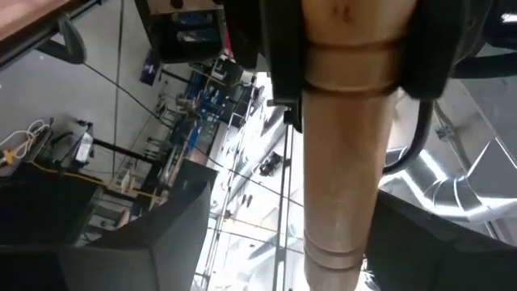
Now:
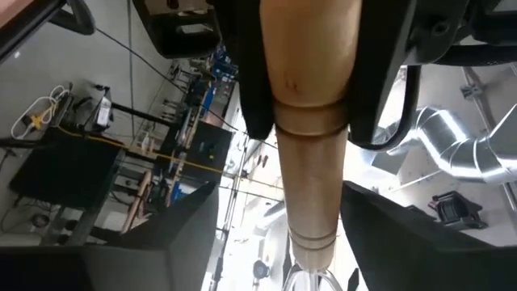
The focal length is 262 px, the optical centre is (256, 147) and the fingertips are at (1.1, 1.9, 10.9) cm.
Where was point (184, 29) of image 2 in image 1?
[185, 36]
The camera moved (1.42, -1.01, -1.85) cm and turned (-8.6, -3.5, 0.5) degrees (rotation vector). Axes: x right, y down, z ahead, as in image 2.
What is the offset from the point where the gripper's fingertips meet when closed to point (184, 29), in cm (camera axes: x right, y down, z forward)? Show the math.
In image 1: (185, 36)
Lens distortion: small
With the camera's turn undone = (185, 36) rotated by (8.6, 3.5, -0.5) degrees = (196, -11)
Disparity in y = -11 - 29 = -40 px
Pixels from centre = -11 - 147 = -158 px
Depth = (focal length · move down - pixels from centre · move ahead) / disparity = (262 · (-1.01) - (-158) · (-1.85)) / (-40) = (-264.62 - 292.3) / (-40) = -556.92 / (-40) = 13.9 cm
Right of the camera = (x - centre x) · depth / focal length = (184 - 256) · 13.9 / 262 = -3.8 cm
Down from the camera = (y - centre y) · depth / focal length = (29 - 147) · 13.9 / 262 = -6.3 cm
From the fingertips = (right, down, depth) - fingertips = (-3.8, -6.3, 13.9) - (1.1, 1.9, 10.9) = (-4.9, -8.2, 3.0) cm
Between the fingers? no
